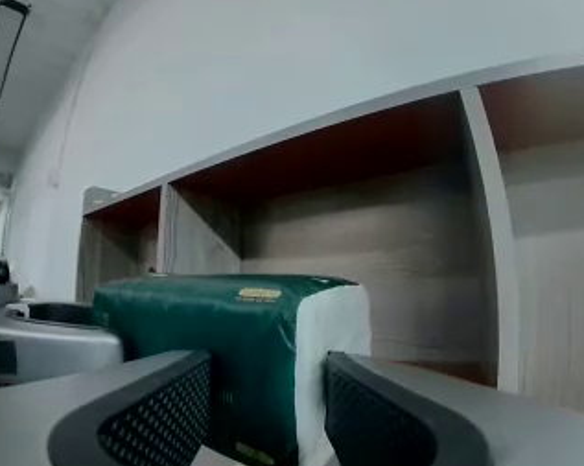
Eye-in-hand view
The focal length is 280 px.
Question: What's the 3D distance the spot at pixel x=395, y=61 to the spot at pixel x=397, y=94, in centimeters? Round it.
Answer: The 3D distance between the spot at pixel x=395, y=61 and the spot at pixel x=397, y=94 comes to 19 centimeters.

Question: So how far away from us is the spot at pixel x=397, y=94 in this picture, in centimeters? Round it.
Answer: From where the picture was taken, the spot at pixel x=397, y=94 is about 17 centimeters away.

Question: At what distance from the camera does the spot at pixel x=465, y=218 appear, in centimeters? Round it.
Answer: From the viewpoint of this photo, the spot at pixel x=465, y=218 is 26 centimeters away.

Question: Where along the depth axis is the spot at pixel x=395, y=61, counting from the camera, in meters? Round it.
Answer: From the lens, the spot at pixel x=395, y=61 is about 0.31 meters away.

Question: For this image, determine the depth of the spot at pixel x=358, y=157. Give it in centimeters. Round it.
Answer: The depth of the spot at pixel x=358, y=157 is 26 centimeters.

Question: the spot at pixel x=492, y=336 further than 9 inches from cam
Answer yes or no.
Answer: no

